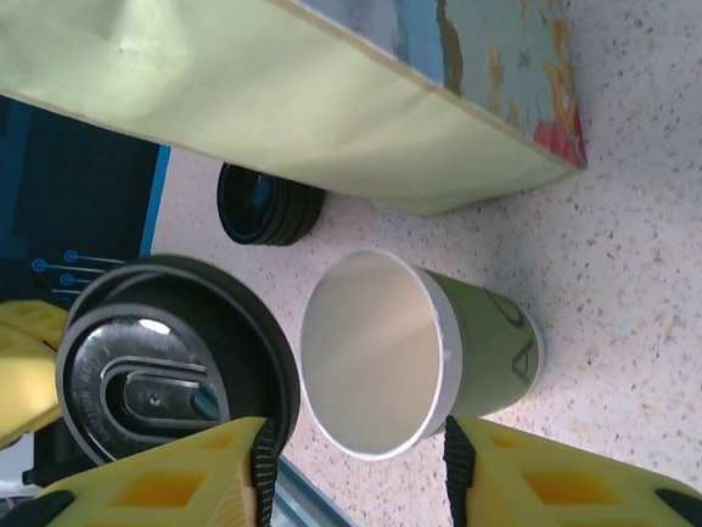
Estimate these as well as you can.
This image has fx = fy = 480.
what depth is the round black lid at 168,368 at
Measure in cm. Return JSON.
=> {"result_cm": 14.5}
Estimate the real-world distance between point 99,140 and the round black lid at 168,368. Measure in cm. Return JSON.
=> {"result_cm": 68.5}
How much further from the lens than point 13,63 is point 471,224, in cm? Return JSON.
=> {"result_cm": 14.9}
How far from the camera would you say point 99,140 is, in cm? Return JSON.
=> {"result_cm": 71.0}
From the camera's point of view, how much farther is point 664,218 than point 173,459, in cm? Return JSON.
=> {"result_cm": 14.8}
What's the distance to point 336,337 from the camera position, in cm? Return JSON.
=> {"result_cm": 24.3}
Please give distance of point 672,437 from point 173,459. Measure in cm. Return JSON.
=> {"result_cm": 22.2}
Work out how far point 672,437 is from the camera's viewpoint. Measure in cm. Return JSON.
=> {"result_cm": 20.8}
